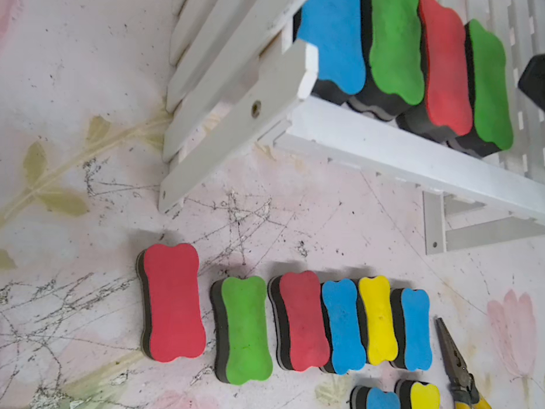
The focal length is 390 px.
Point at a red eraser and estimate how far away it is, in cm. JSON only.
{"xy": [174, 339], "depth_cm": 25.2}
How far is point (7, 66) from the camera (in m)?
0.243
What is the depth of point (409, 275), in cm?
40.0
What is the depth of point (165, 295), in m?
0.252
